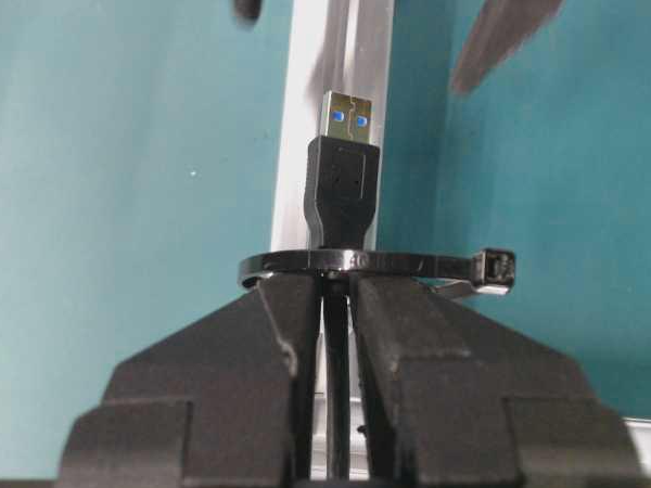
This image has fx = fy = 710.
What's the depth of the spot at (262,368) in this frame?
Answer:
roughly 80 mm
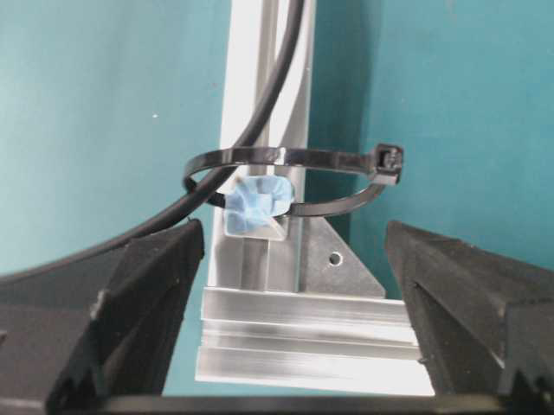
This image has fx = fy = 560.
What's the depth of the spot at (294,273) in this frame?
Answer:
roughly 190 mm
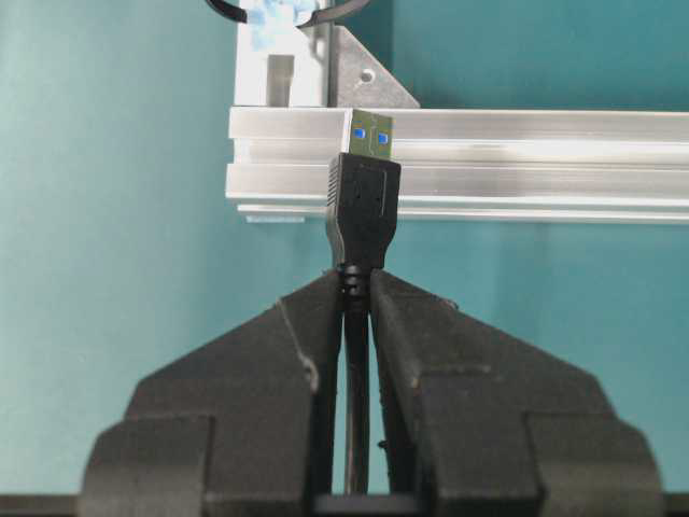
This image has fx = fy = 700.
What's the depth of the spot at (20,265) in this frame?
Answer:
roughly 253 mm
